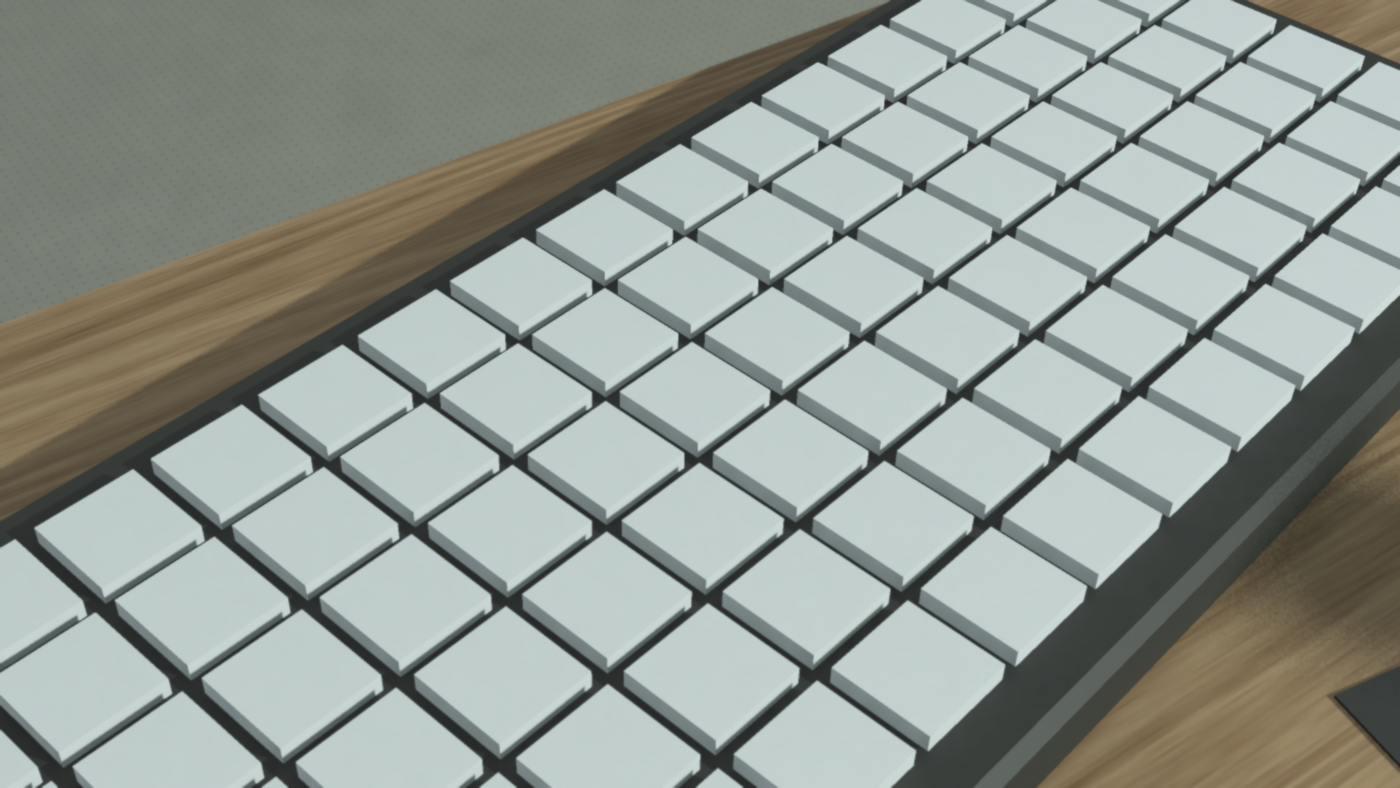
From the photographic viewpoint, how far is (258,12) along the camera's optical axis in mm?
1723

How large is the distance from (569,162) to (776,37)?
54.94 inches

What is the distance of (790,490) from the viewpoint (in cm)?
26.4

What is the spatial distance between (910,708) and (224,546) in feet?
0.312

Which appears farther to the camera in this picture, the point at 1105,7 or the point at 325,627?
the point at 1105,7

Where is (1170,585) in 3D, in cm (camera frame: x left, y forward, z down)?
(-6.5, 25.7, 2.6)

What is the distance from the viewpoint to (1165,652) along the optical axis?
0.862ft

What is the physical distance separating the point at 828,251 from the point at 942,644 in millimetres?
84

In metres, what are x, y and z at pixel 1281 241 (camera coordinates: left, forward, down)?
(-0.097, 0.311, -0.026)

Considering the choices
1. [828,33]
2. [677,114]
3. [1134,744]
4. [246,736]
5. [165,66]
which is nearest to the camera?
[246,736]

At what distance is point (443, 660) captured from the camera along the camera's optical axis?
0.786 feet

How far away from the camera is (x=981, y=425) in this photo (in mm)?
275

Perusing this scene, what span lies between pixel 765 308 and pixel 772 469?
36 mm

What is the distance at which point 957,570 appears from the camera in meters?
0.253

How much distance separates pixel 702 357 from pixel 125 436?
9.2cm

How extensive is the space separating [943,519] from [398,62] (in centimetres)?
147.2

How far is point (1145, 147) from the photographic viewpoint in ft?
1.094

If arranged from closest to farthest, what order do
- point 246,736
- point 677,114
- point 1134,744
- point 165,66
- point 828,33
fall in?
point 246,736, point 1134,744, point 677,114, point 828,33, point 165,66

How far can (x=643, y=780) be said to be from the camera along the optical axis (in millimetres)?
226

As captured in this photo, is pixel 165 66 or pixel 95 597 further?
pixel 165 66

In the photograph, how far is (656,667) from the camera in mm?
239

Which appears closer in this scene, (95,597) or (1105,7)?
(95,597)

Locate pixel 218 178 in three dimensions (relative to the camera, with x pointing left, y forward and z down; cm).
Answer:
(39.7, 152.8, -17.7)
